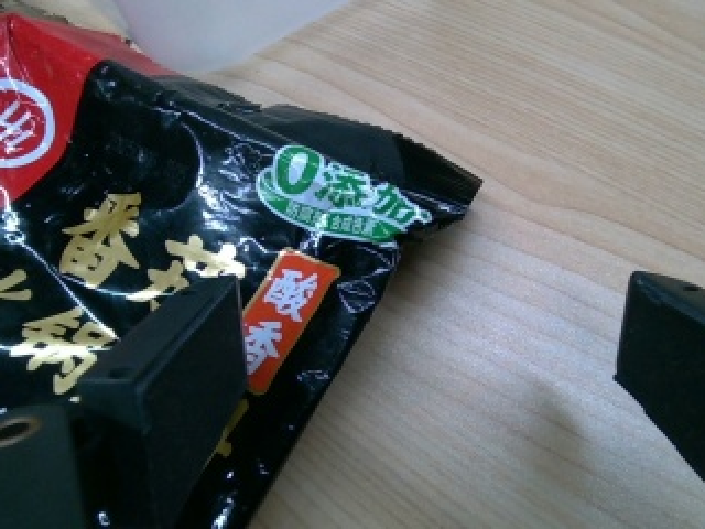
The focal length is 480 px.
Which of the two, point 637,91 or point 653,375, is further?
point 637,91

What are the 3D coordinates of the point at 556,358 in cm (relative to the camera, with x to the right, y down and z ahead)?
(5.2, 2.4, 11.9)

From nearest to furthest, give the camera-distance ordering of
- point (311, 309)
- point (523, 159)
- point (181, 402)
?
point (181, 402) < point (311, 309) < point (523, 159)

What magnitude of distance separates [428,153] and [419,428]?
0.073 metres

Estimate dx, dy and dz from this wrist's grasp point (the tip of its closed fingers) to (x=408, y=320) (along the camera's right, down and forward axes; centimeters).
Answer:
(-0.3, 0.6, 1.6)

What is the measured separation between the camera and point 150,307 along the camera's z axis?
0.110 metres

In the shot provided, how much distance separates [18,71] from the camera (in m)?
0.134

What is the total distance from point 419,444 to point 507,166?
0.090 m

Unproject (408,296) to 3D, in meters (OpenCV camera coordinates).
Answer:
(0.016, 0.009, 0.130)

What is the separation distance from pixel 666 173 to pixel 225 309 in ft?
0.465

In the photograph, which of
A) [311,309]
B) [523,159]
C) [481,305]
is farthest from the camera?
[523,159]

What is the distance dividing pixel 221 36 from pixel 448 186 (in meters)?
0.116

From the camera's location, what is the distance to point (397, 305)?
129 millimetres

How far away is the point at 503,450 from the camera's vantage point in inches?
4.29

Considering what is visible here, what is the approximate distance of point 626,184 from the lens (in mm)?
143

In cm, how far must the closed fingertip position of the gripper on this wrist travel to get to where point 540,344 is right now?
3.5

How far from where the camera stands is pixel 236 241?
11.0 cm

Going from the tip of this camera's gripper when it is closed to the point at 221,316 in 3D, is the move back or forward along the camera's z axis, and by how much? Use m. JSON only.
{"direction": "back", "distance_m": 0.033}

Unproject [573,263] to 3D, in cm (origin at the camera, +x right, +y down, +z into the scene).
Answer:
(6.3, 0.0, 13.1)

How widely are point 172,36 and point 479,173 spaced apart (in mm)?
124

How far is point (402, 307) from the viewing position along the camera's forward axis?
129mm

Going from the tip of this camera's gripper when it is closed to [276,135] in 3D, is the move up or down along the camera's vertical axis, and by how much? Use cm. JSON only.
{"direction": "up", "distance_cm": 3.9}

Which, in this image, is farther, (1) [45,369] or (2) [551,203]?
(2) [551,203]

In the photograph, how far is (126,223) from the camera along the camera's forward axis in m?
0.115

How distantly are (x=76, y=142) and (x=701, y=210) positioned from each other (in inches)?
6.97

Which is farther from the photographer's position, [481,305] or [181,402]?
[481,305]

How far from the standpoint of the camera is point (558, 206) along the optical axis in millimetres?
141
